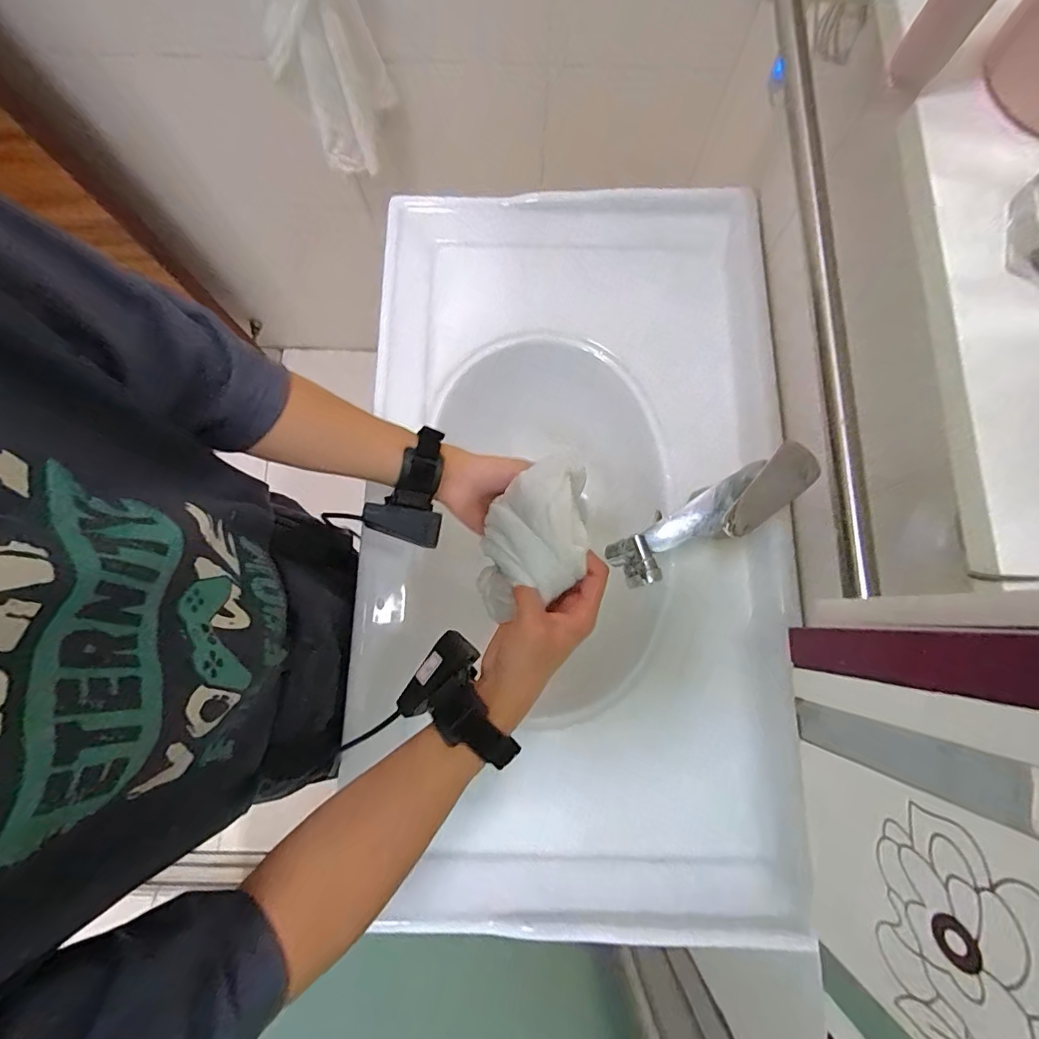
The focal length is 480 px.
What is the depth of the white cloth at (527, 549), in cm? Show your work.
Edges: (546, 457), (546, 605)
Real size ≈ 11.2 cm
Size in the image = 605 - 457 = 148 px
Depth = focal length * real size / size in the image = 480 * 11.2 / 148 = 36.3 cm
